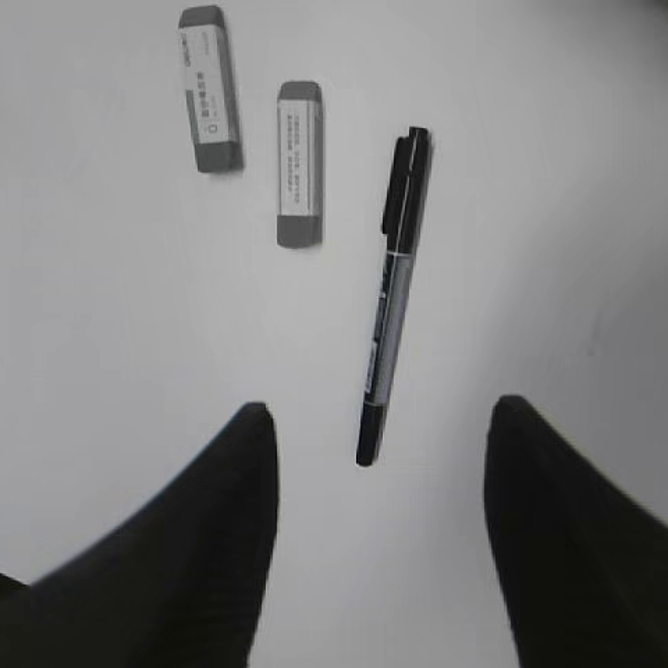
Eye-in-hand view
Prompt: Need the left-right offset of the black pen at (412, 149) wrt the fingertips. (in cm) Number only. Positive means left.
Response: -1.5

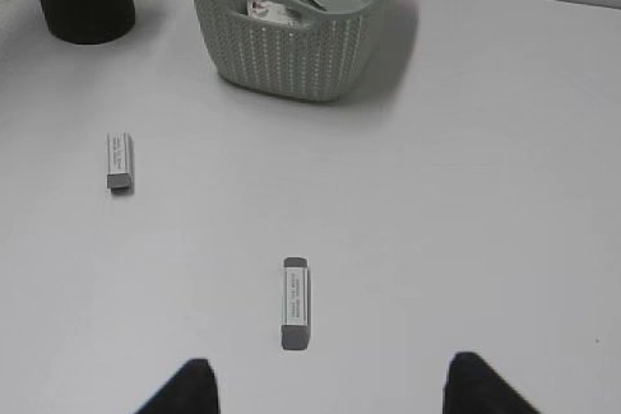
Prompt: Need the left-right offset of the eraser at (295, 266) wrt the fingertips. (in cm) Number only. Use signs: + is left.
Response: +2.2

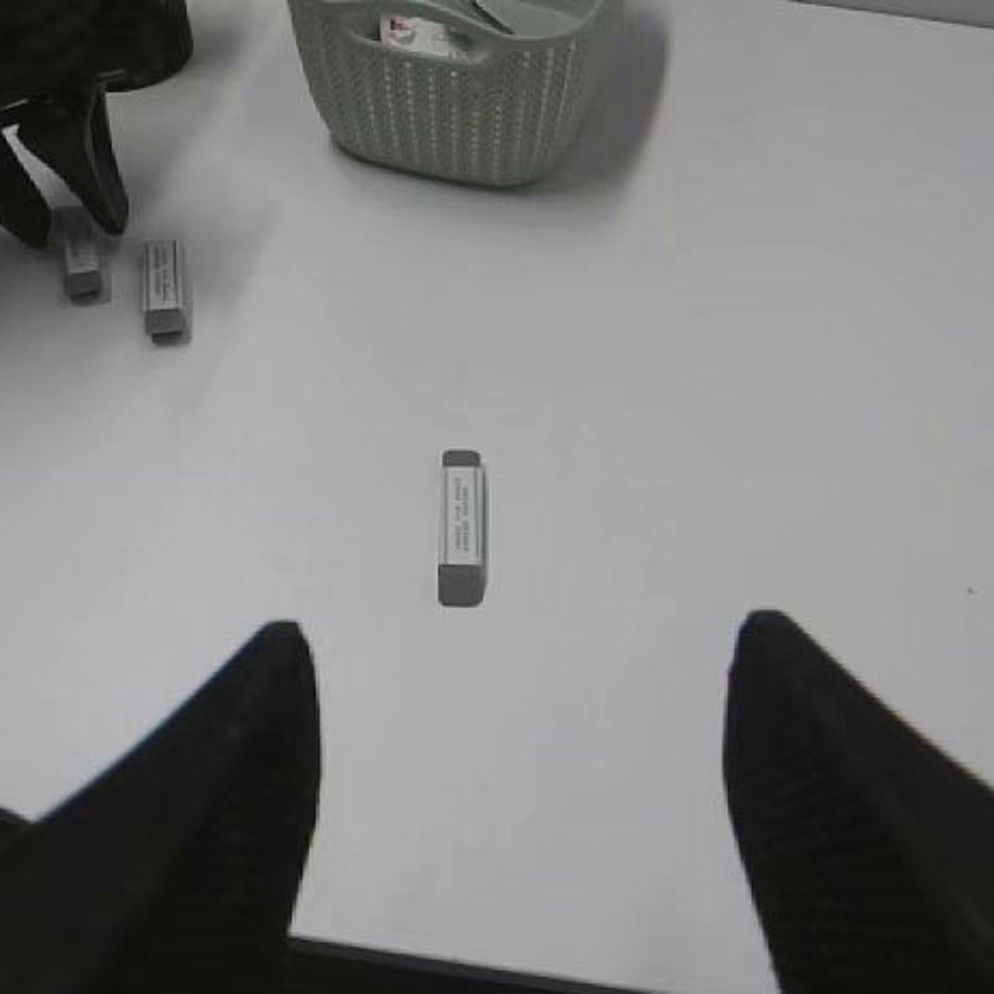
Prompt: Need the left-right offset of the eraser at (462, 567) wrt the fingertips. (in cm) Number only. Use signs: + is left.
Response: +2.1

